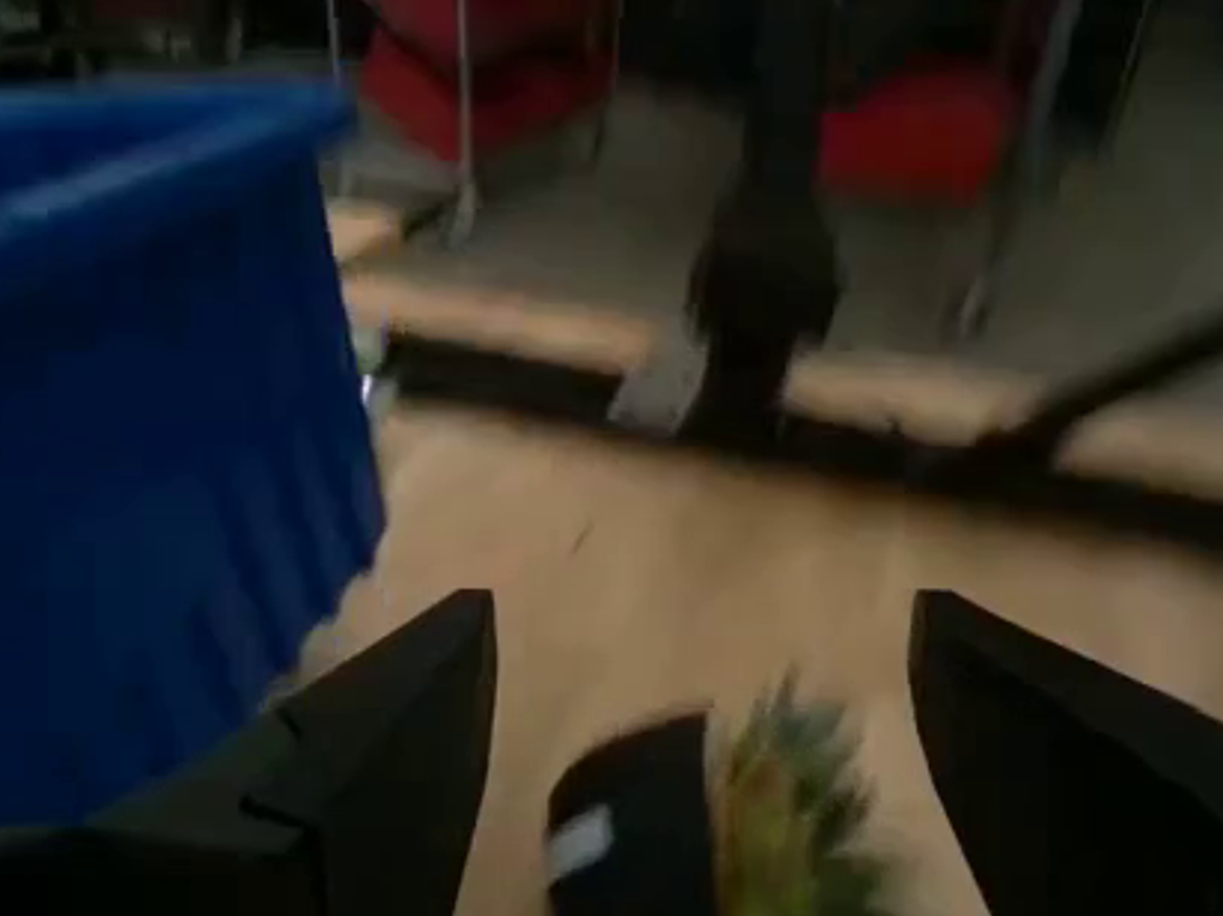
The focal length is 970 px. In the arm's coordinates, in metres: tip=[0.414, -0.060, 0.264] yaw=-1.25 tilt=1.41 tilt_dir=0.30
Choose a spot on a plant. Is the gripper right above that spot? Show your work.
Plant: pixel (724, 846)
Spot straight below the gripper: below the picture
Error right in the picture ≈ 0.036 m
Error up in the picture ≈ 0.111 m
Picture right, in the arm's axes = (cos(yaw), sin(yaw)) = (cos(-1.25), sin(-1.25)) = (0.315, -0.949)
Picture up, in the arm's axes = (-sin(yaw), cos(yaw)) = (0.949, 0.315)
Move = error right × picture right + error up × picture up = 0.036 × (0.315, -0.949) + 0.111 × (0.949, 0.315) = (0.117, 0.001) m
New position = tip + move = (0.414, -0.060) + (0.117, 0.001) = (0.531, -0.059) m
Distance to move = √(0.117² + 0.001²) = 0.117 m
Lined up (within 0.02 m)? 0.117 ≥ 0.02, so no
